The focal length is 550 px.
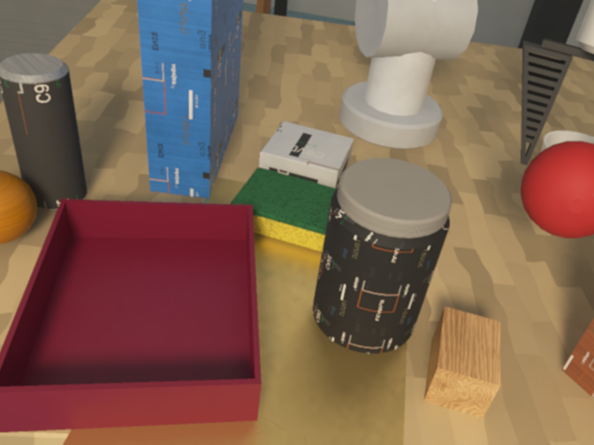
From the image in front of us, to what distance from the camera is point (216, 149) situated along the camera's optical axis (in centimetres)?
57.4

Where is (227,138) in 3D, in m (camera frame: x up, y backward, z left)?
(0.098, -0.649, 0.080)

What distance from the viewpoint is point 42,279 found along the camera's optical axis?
1.387 feet

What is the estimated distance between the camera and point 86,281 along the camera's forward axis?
1.514ft

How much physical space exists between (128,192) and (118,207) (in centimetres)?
8.4

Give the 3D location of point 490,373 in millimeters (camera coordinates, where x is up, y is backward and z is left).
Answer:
(-106, -380, -136)

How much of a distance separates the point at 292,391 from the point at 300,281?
11.5 cm

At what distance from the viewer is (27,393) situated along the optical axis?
0.336 metres

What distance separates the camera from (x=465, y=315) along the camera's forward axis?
42.2 cm

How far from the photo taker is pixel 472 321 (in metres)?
0.418

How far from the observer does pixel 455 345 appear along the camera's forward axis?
397mm

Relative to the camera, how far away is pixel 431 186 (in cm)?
38.7

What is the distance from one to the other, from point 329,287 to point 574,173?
19.5 centimetres

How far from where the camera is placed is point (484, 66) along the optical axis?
97.6 cm

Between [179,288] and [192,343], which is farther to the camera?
[179,288]

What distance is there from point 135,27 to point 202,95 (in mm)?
497

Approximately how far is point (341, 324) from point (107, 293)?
0.189 meters

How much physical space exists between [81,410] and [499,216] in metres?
0.457

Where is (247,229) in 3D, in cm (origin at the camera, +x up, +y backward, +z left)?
(-0.6, -51.0, 4.5)
